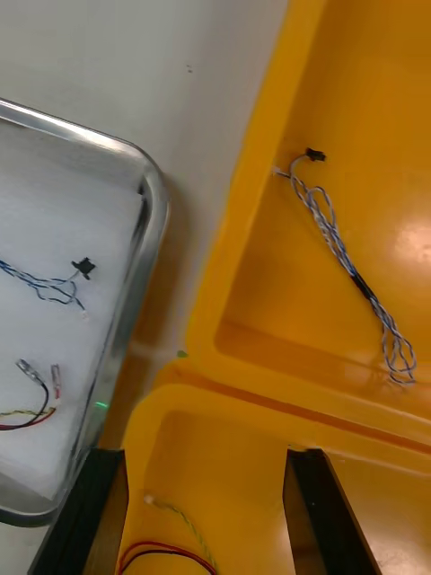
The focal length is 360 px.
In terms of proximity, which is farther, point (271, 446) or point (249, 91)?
point (271, 446)

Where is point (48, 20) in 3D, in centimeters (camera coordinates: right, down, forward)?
(-10.2, -17.1, 22.4)

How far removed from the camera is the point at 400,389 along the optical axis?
0.24 m

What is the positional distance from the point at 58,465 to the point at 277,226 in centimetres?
23.0

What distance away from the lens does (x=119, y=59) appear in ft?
0.75

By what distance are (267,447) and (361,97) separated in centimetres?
25.0

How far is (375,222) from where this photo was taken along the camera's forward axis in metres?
0.24

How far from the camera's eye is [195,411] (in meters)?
0.19

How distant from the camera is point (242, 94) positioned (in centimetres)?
23.1

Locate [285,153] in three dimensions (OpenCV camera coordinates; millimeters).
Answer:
(51, -88, 232)

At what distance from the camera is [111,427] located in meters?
0.26

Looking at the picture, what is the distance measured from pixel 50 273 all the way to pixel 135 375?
0.302 feet

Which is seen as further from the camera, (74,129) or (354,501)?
(354,501)

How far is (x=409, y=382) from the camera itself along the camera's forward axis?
9.69 inches

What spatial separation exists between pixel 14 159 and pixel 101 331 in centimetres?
12.7

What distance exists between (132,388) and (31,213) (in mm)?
139

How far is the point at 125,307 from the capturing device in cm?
21.4

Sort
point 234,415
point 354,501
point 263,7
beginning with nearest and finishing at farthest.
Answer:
point 234,415
point 263,7
point 354,501

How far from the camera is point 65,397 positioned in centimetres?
24.9

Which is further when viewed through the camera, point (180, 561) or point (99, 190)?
point (180, 561)

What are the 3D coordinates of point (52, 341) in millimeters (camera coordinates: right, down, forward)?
(-108, 38, 245)

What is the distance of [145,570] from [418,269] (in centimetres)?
30.1

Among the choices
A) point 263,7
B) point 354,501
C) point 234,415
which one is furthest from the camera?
point 354,501
